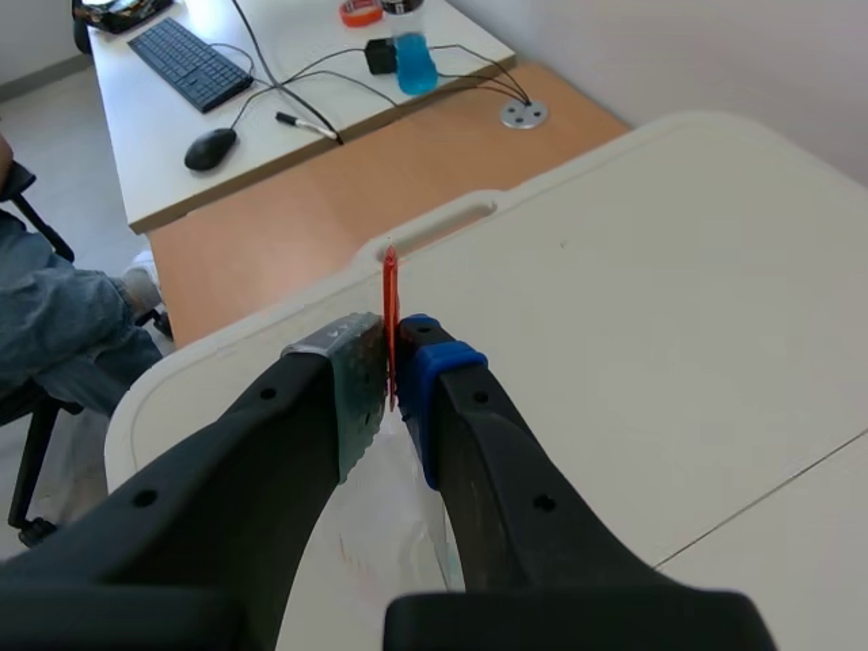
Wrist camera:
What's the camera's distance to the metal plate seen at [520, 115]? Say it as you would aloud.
Eight hundred twenty-six millimetres.
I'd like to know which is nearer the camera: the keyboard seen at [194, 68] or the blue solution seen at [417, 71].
The blue solution.
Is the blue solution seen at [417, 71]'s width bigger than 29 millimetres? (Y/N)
Y.
